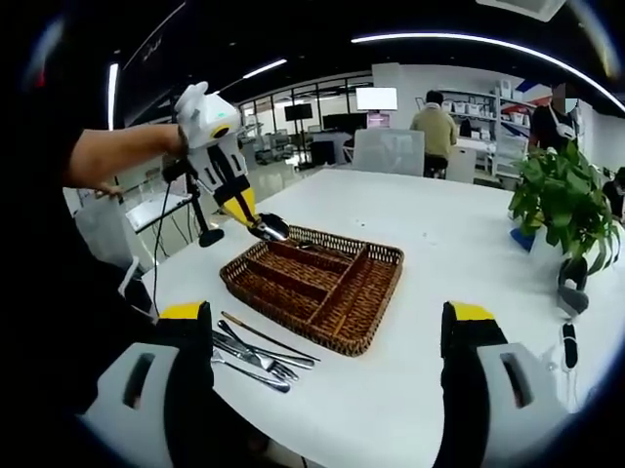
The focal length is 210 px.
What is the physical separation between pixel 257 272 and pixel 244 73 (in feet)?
17.79

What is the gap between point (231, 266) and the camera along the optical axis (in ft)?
1.48

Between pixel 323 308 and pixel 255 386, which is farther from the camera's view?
pixel 323 308

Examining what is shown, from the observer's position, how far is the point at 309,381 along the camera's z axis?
0.23 m

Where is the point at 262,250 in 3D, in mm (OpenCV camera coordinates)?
(-165, 89, 536)

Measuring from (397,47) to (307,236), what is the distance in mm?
4870

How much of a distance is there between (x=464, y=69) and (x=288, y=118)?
4300mm

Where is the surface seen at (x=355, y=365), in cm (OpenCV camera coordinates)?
(5.0, 22.9, 25.6)

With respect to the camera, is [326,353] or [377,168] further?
[377,168]

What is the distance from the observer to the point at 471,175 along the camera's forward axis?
2.28 meters

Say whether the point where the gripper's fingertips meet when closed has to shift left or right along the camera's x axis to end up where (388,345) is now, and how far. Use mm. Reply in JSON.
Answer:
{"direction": "right", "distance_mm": 97}

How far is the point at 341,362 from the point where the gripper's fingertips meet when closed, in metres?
0.22

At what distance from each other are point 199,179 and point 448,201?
34.30 inches

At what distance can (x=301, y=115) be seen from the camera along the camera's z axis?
4024mm

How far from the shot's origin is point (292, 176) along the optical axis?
4.13m

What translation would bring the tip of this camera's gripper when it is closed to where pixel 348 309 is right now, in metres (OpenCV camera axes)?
(0.036, 0.121, 0.236)

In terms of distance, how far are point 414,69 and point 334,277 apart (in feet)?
17.28

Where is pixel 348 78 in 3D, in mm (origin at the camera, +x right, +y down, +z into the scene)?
(672, -3768, 4645)

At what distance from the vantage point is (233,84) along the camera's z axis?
4410 millimetres

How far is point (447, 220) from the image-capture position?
24.72 inches

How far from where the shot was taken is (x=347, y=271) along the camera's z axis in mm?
405

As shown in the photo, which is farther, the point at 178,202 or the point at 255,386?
the point at 178,202

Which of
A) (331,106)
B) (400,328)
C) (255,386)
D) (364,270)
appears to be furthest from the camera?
(331,106)

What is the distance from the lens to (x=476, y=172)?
2267mm

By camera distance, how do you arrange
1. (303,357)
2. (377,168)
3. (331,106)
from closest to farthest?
1. (303,357)
2. (377,168)
3. (331,106)

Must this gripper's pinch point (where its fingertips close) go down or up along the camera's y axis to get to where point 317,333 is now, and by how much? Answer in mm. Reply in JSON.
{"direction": "down", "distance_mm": 131}

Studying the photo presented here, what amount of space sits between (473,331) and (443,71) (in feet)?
17.68
